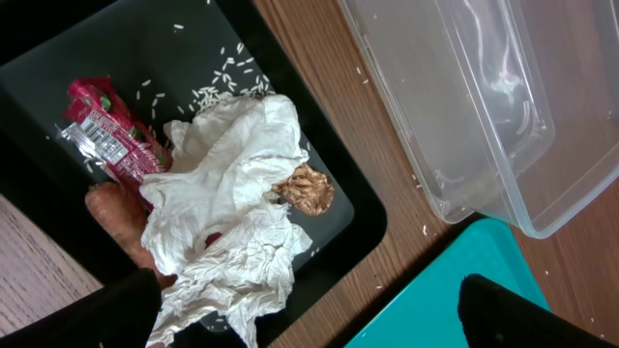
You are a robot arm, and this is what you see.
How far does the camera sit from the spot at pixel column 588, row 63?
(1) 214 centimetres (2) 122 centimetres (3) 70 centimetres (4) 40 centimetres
4
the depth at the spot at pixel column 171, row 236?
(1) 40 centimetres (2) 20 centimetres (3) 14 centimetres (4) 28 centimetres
2
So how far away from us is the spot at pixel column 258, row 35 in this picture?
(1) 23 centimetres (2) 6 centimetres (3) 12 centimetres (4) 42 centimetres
1
